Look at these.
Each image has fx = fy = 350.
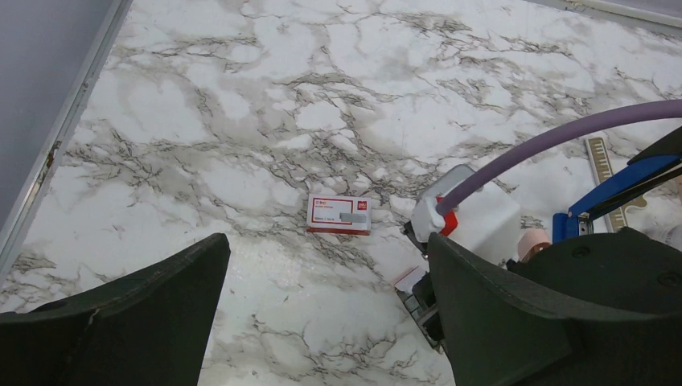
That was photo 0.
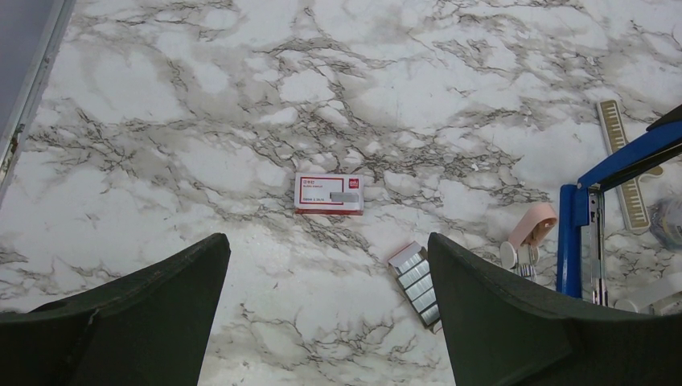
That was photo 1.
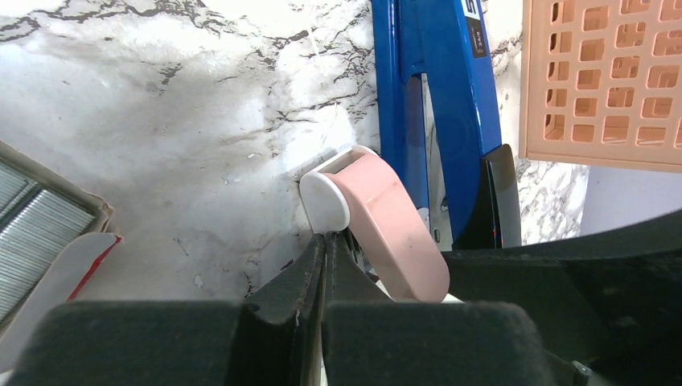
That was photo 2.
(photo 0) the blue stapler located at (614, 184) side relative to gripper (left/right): right
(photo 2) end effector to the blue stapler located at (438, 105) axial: 4.5cm
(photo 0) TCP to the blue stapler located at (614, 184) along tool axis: 14.1cm
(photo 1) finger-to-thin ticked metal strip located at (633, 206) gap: 38.9cm
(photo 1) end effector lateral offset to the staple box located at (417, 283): 7.9cm to the right
